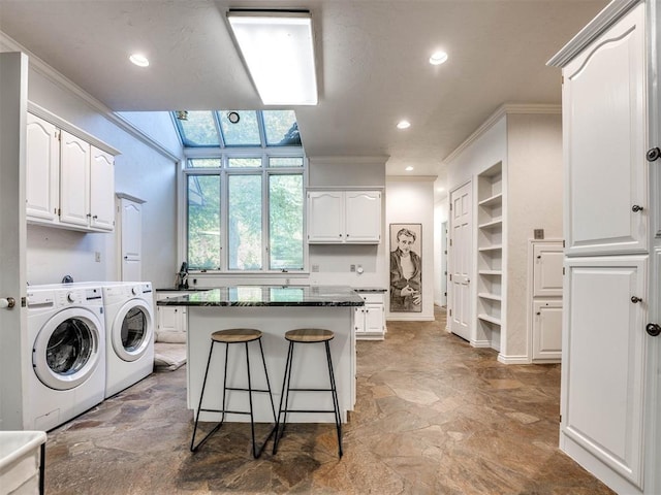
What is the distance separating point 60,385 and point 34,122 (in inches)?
76.2

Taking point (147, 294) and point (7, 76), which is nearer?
point (7, 76)

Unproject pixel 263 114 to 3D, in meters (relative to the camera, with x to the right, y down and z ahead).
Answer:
(-1.16, -2.30, 5.14)

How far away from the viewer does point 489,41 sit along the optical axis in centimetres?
230

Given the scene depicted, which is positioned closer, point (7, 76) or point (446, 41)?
point (7, 76)

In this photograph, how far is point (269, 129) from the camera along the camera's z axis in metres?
5.29

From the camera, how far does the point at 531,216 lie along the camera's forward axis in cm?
335

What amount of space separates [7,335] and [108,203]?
76.2 inches

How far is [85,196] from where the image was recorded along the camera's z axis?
2.73 meters

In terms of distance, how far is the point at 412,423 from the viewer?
7.09 feet

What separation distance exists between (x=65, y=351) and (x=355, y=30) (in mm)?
3271

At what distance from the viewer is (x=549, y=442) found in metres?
1.92

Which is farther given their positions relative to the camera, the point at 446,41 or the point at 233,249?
the point at 233,249

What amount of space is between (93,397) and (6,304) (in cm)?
136

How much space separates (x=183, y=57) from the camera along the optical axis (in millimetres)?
2479

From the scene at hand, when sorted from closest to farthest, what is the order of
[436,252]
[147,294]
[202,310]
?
[202,310] < [147,294] < [436,252]

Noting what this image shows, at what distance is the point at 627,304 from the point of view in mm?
1418

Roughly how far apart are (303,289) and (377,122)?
2306 mm

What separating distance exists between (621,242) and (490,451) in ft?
4.66

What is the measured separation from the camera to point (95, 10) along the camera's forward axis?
203cm

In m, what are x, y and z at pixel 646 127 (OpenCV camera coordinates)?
(1.42, -0.54, 1.33)

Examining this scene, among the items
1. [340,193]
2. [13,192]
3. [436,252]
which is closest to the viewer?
[13,192]

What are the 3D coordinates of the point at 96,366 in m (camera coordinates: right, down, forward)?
(-1.90, 0.97, 2.40)
